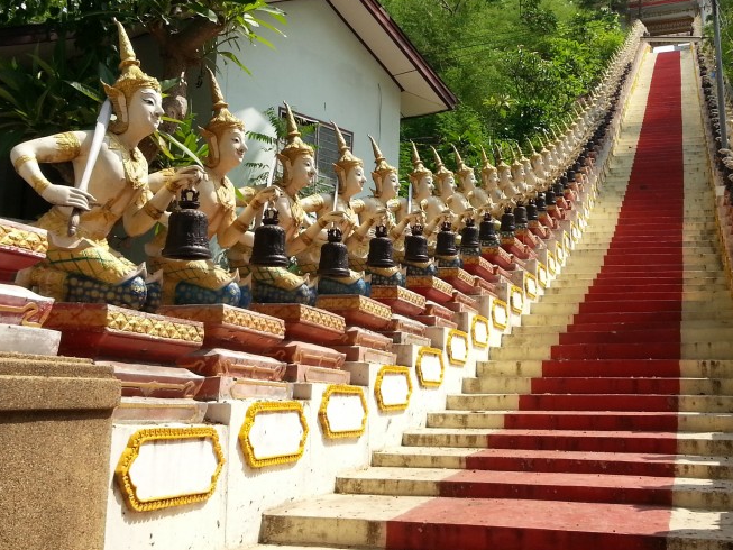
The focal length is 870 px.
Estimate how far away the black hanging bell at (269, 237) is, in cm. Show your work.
Opposite edges: (270, 207), (269, 267)
True size: about 36.0 cm
Apparent size = sqrt((270 - 269)^2 + (267 - 207)^2) = 60 px
Depth = focal length * true size / apparent size = 870 * 36.0 / 60 = 522.0 cm
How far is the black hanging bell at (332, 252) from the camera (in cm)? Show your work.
Opposite edges: (334, 227), (334, 276)
True size: about 35.7 cm
Apparent size = 276 - 227 = 49 px
Depth = focal length * true size / apparent size = 870 * 35.7 / 49 = 633.9 cm
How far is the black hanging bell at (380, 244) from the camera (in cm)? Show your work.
Opposite edges: (380, 224), (380, 268)
True size: about 35.2 cm
Apparent size = 268 - 224 = 44 px
Depth = focal length * true size / apparent size = 870 * 35.2 / 44 = 696.0 cm
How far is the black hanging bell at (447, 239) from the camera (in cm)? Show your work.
Opposite edges: (446, 221), (446, 257)
True size: about 37.3 cm
Apparent size = 257 - 221 = 36 px
Depth = focal length * true size / apparent size = 870 * 37.3 / 36 = 901.4 cm
